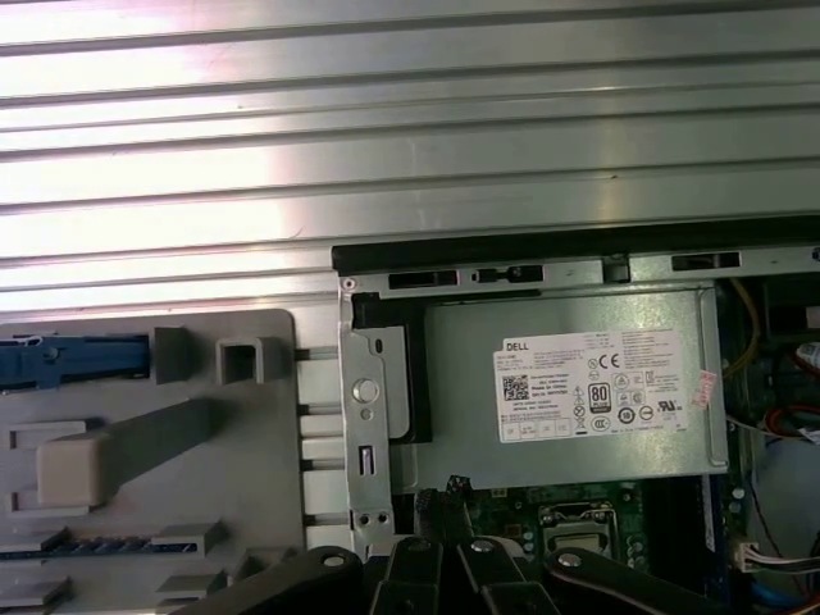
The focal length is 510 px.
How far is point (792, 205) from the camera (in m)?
0.364
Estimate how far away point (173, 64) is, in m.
0.370
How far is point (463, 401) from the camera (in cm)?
20.6
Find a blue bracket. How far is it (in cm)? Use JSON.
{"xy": [35, 361], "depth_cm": 22.7}
